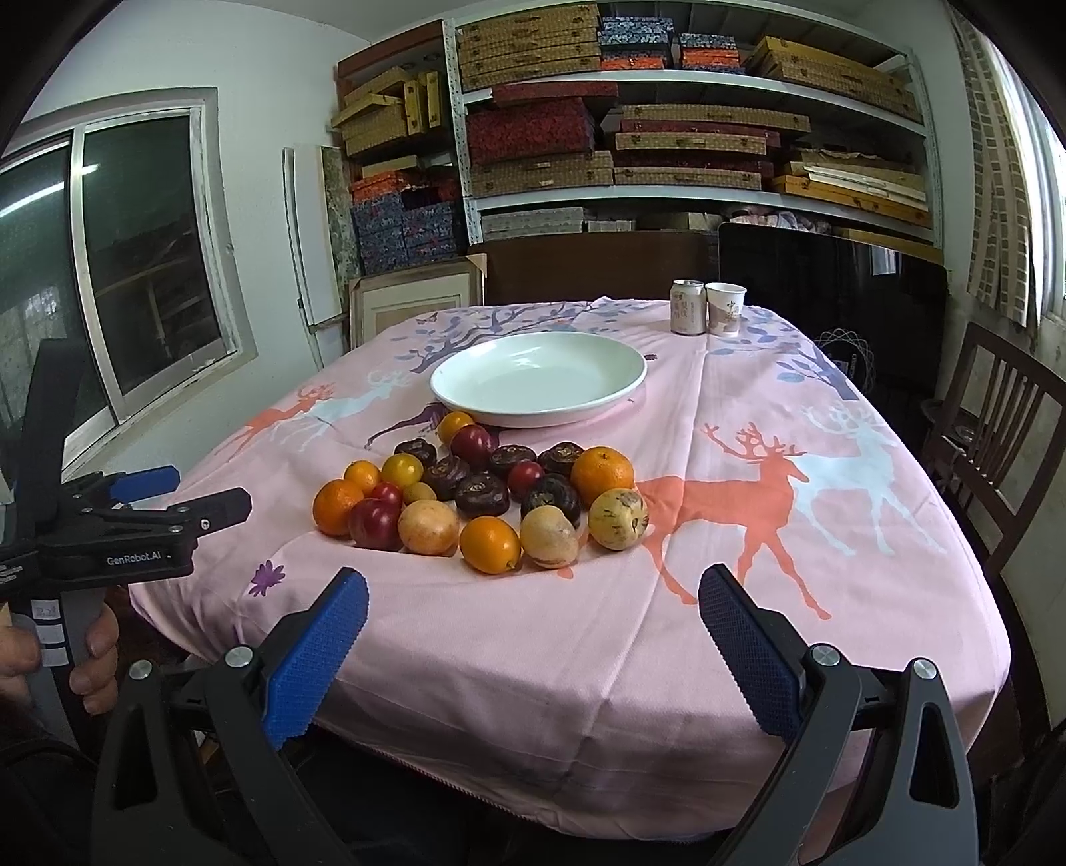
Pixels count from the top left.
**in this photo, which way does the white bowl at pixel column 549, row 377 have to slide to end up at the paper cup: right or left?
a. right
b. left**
a

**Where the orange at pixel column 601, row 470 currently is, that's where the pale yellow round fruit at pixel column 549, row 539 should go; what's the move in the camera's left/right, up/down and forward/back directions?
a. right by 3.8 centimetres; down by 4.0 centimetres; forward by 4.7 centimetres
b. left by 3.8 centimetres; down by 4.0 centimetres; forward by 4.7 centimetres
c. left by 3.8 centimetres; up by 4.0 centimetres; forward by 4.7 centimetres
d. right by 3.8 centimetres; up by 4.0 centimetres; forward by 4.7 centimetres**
d

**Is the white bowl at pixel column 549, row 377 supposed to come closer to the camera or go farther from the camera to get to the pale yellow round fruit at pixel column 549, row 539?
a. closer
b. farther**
a

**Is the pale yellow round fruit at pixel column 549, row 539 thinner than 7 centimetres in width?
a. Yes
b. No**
a

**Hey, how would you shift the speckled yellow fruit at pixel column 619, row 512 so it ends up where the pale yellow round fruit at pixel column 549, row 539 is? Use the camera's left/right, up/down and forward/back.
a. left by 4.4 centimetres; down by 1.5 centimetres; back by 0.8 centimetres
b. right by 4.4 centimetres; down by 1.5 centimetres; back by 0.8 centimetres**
a

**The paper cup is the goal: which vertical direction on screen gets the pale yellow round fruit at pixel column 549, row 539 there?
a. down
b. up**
b

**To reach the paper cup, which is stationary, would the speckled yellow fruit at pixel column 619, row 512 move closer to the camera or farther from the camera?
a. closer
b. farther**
b

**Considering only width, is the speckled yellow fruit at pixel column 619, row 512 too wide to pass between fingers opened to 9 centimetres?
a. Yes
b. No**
b

